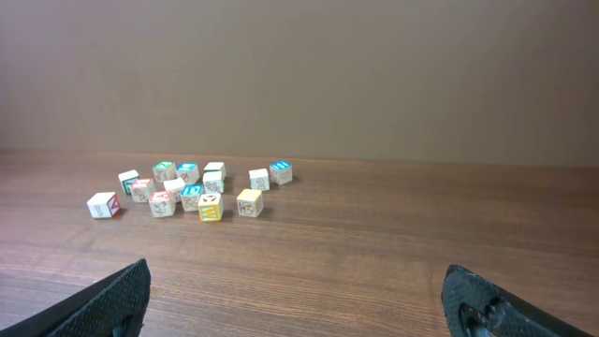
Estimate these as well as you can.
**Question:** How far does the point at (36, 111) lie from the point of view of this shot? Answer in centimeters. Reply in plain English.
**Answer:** 74.1 centimeters from the camera.

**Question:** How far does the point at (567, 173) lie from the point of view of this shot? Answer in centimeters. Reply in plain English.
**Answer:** 52.9 centimeters from the camera.

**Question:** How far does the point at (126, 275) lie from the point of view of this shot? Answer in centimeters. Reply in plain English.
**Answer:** 8.3 centimeters from the camera.

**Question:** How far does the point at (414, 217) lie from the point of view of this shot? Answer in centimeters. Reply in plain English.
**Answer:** 43.3 centimeters from the camera.

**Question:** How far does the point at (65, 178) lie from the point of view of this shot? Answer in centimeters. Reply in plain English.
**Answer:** 62.0 centimeters from the camera.

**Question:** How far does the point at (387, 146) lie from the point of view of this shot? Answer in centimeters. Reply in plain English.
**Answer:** 60.6 centimeters from the camera.

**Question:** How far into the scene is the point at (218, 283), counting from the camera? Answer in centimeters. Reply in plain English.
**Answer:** The camera is 34.0 centimeters from the point at (218, 283).

